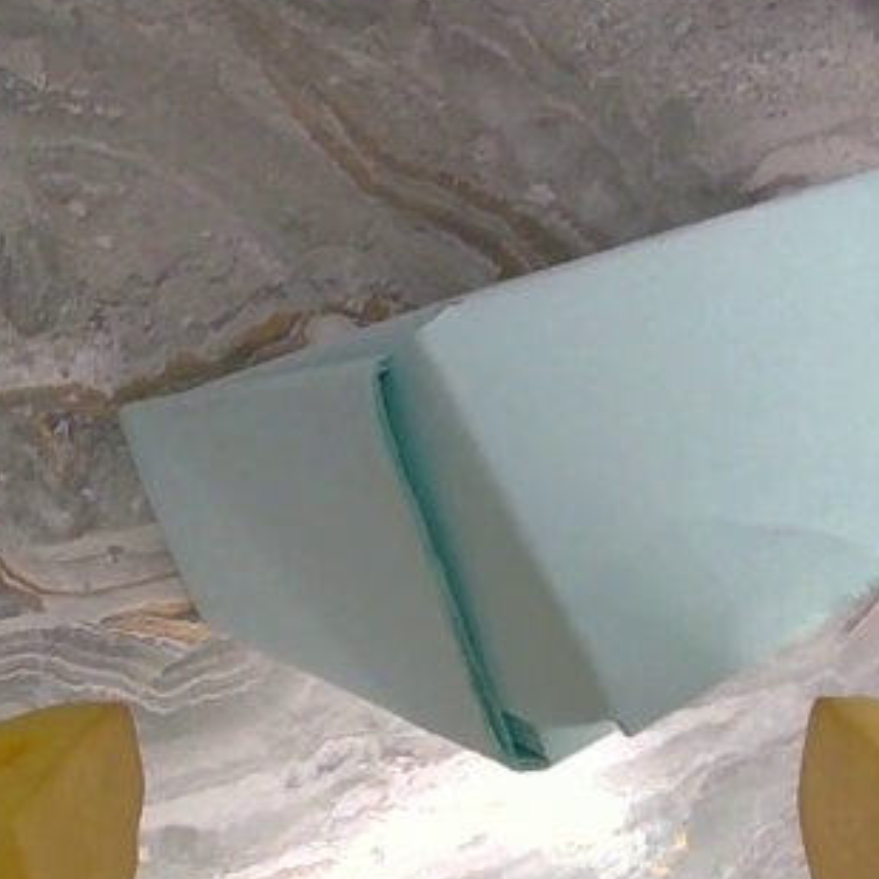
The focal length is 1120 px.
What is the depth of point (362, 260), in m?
0.212
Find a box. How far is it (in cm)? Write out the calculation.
Pixel: (812, 405)
Opposite edges: (698, 226), (828, 615)
Apparent size = sqrt((828 - 698)^2 + (615 - 226)^2) = 410 px
True size: about 3.9 cm
Distance = focal length * true size / apparent size = 1120 * 3.9 / 410 = 10.7 cm
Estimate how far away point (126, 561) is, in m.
0.187
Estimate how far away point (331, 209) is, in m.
0.209
